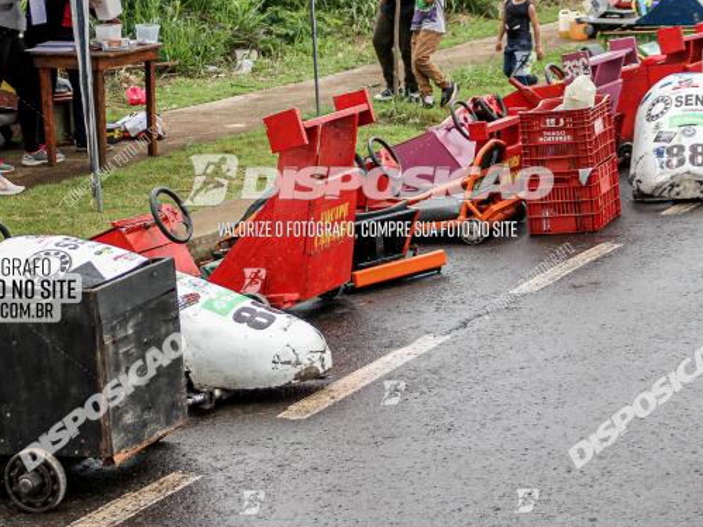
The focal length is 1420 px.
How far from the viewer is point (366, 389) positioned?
7.83 m

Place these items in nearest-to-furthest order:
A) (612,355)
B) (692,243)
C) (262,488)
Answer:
(262,488)
(612,355)
(692,243)

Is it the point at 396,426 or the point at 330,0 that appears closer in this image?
the point at 396,426

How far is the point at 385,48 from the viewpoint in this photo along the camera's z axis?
16.8 m

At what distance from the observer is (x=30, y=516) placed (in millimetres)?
6405

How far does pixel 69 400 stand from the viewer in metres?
6.35

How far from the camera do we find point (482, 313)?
363 inches

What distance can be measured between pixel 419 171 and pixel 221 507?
5832mm

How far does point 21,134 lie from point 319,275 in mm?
6977

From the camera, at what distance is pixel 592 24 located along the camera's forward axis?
21574 millimetres

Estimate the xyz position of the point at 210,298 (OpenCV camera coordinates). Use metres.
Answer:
(-0.77, 0.19, 7.83)

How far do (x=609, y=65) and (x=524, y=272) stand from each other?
163 inches

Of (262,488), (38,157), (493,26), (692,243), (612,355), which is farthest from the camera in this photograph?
(493,26)

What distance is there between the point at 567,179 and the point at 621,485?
5167 mm

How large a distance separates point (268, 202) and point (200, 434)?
213 centimetres

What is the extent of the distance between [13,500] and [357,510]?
1587 millimetres

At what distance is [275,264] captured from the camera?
9.08m

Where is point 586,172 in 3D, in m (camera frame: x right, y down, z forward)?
(1.84, -0.71, 11.02)

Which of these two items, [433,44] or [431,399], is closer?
[431,399]

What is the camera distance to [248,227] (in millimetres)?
9102

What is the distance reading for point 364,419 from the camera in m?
7.34

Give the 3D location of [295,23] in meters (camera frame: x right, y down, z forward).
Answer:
(-0.88, -3.73, 21.91)

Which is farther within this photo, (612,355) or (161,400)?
(612,355)
